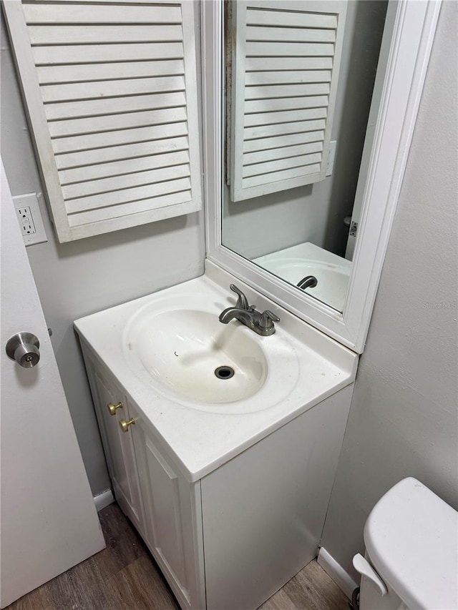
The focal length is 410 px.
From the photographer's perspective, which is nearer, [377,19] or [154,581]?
[377,19]

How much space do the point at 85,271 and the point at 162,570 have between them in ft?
3.23

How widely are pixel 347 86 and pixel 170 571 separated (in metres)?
1.42

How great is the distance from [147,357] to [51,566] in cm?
80

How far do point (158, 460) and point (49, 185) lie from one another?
0.71 m

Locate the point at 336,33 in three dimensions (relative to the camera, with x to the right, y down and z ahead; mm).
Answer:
(253, -639, 965)

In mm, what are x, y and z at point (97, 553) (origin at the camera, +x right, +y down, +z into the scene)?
(-467, 883, 1459)

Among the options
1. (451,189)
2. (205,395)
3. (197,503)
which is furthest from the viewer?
(205,395)

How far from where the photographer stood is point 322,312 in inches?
41.5

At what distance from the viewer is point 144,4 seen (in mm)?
972

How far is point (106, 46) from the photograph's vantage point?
955 mm

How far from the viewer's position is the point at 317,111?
1071 mm

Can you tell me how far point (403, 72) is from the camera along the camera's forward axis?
0.73m

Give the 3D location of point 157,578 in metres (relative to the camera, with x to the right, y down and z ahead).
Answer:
(-0.24, 0.92, 1.39)

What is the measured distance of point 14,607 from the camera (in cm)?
132

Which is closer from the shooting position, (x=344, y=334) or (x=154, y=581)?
(x=344, y=334)

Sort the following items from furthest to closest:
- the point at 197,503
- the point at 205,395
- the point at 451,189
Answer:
1. the point at 205,395
2. the point at 197,503
3. the point at 451,189

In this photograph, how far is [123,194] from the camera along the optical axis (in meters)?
1.12

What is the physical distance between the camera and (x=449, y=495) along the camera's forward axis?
3.03 ft

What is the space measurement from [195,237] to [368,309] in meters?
0.67

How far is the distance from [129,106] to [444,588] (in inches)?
48.9

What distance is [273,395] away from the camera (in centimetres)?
97

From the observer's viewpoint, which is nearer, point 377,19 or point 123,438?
point 377,19
